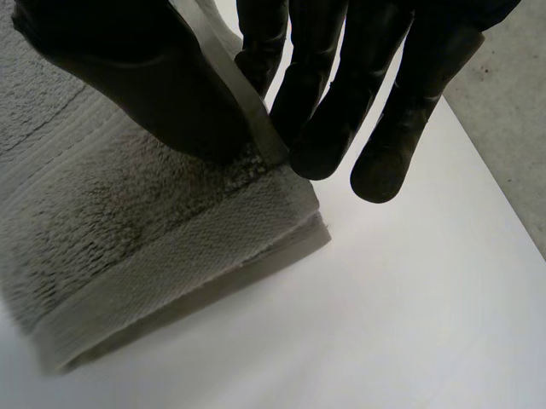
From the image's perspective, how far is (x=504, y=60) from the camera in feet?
1.806

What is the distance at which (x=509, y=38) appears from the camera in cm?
53.9

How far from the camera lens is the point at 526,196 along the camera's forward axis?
0.575 meters

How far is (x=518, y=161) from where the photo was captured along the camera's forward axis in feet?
1.873

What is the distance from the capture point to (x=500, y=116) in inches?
22.59

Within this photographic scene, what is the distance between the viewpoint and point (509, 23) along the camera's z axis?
534 millimetres

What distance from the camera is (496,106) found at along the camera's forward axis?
57.4 cm

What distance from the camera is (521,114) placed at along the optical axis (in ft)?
1.810

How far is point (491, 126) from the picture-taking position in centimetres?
58.7
